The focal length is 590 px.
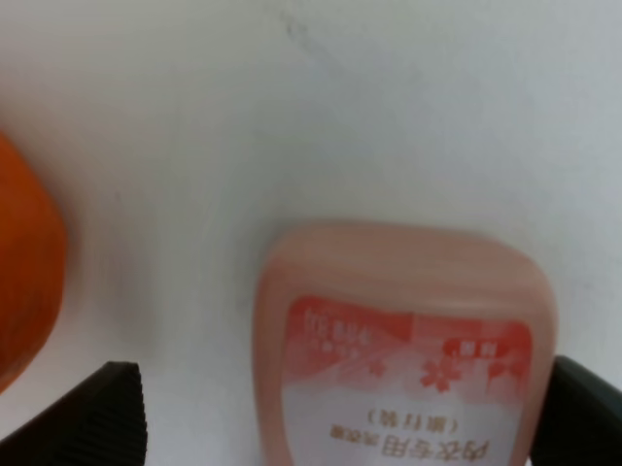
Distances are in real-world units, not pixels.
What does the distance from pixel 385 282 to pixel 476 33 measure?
54mm

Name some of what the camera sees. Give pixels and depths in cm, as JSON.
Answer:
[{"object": "pink bottle", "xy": [403, 349], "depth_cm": 11.5}, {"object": "orange", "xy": [24, 282], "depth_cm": 11.7}]

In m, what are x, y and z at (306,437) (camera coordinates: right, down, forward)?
(-0.001, 0.044, 0.127)

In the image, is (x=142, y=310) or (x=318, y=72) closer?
(x=318, y=72)

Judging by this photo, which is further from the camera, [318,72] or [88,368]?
[88,368]

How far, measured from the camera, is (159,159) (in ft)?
0.442

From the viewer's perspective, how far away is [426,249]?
128 mm

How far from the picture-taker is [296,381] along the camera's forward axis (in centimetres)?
12.5

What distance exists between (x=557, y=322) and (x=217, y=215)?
0.078m

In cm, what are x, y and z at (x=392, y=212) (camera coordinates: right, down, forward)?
(1.9, -0.4, 13.5)

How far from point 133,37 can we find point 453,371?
9.5 centimetres

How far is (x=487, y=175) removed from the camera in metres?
0.130

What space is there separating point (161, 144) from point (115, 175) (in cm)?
1.4

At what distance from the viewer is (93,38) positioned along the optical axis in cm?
12.7

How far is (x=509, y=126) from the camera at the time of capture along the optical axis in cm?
12.6

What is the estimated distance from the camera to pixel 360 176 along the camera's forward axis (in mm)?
133

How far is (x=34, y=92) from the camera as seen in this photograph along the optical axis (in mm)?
132
